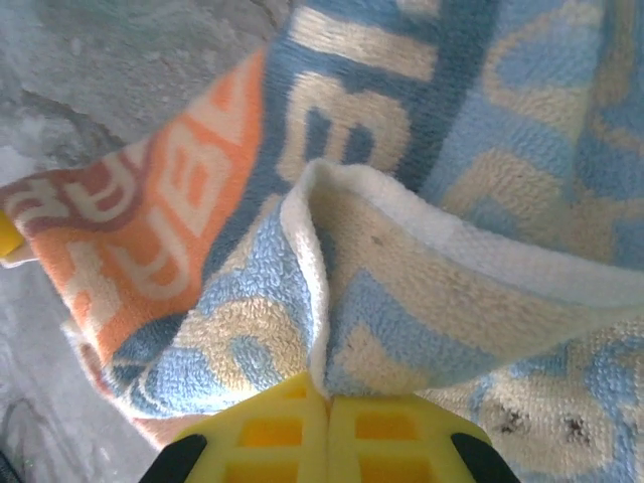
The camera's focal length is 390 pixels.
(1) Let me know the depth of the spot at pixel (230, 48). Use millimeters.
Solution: It's 163 mm away.
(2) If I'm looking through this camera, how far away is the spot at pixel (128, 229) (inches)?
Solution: I'd say 6.8 in.
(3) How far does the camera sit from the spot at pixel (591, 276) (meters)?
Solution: The depth is 0.072 m.
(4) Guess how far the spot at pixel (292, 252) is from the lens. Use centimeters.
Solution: 8.7 cm from the camera.
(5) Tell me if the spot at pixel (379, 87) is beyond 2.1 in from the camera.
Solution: Yes.
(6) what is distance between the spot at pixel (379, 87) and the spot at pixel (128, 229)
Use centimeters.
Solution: 12.4 cm or so.
